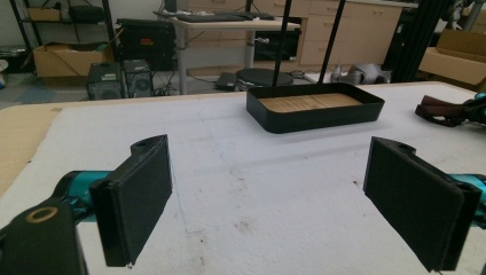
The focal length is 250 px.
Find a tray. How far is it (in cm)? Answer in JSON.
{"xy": [311, 100], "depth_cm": 41.8}
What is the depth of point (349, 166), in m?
0.278
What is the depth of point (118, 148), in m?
0.280
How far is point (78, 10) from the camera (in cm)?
233.5
